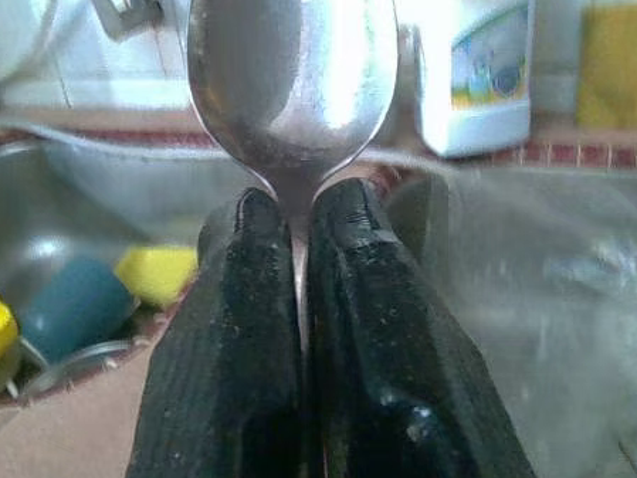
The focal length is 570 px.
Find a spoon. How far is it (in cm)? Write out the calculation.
Location: (291, 12)
Endpoints: (187, 38), (396, 38)
Span in pixels = 396 − 187 = 209 px
True span ≈ 4.2 cm
Depth = focal length × true span ÷ span in pixels = 570 × 4.2 ÷ 209 = 11.5 cm
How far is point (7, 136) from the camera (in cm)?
67.0
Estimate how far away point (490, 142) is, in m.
0.423
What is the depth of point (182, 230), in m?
0.602
